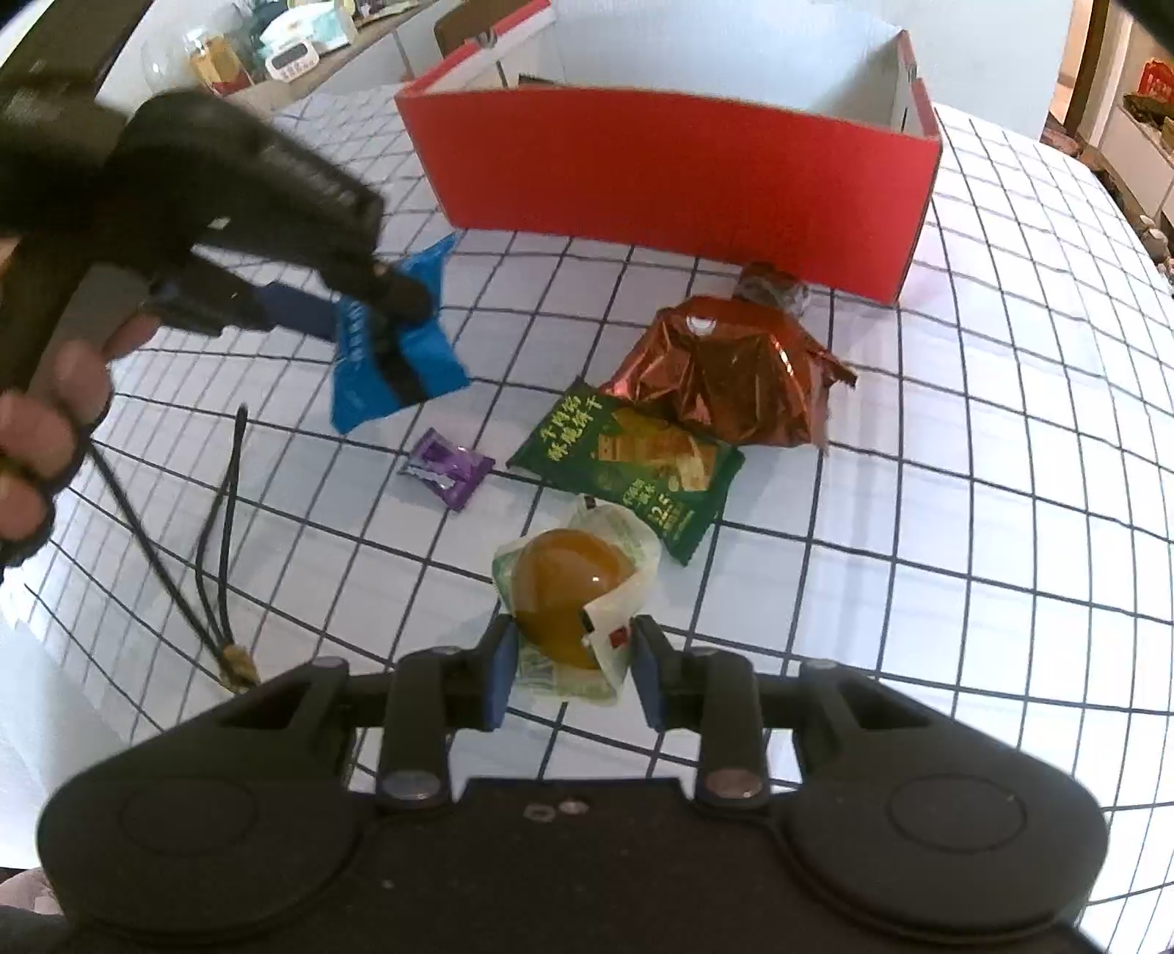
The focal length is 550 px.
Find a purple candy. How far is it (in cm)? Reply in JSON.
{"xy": [454, 472], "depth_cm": 23.5}
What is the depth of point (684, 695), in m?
0.090
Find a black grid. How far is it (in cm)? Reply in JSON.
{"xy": [992, 415], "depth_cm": 20.7}
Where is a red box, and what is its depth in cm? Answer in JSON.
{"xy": [727, 130], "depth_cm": 18.6}
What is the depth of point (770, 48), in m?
0.278
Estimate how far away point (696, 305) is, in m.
0.199
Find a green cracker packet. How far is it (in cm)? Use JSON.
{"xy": [593, 445], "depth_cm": 22.2}
